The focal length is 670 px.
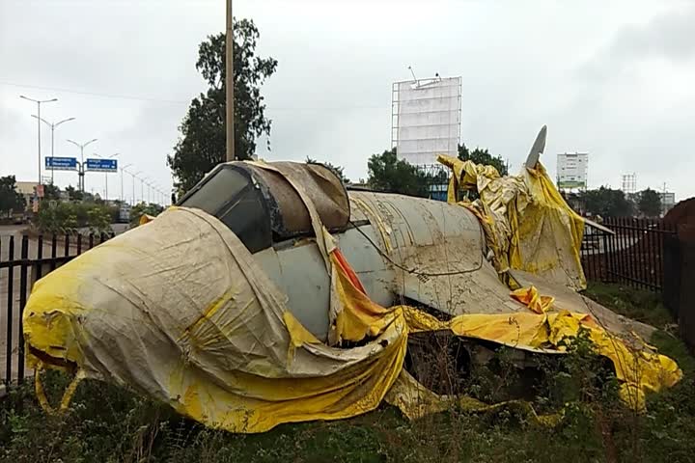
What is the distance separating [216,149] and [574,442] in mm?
34961

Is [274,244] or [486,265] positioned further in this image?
[486,265]

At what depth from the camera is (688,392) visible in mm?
6090

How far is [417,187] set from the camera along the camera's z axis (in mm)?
47531

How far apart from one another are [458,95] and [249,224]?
53.3 m

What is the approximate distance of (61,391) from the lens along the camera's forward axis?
178 inches

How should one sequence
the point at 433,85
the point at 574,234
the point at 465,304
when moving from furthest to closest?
the point at 433,85, the point at 574,234, the point at 465,304

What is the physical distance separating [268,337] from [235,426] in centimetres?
72

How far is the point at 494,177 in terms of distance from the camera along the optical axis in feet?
40.4

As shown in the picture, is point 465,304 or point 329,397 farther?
point 465,304

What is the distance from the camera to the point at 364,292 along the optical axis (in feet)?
21.2

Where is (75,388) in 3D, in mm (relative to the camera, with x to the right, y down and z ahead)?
(-1818, 1050, 4508)

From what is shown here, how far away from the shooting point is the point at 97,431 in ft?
14.9

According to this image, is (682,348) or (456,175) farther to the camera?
(456,175)

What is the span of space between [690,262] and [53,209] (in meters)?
30.9

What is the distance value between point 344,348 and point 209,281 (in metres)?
1.52

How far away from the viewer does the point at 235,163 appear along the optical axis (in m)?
6.43

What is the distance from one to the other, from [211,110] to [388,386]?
34.8m

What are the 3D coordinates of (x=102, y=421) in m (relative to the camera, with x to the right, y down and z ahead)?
(-1.67, 1.29, 4.59)

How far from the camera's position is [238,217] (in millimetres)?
5785

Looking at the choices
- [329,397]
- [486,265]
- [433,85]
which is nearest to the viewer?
[329,397]

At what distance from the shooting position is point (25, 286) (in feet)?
19.3

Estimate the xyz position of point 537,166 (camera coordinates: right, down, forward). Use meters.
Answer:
(3.66, -1.26, 12.99)
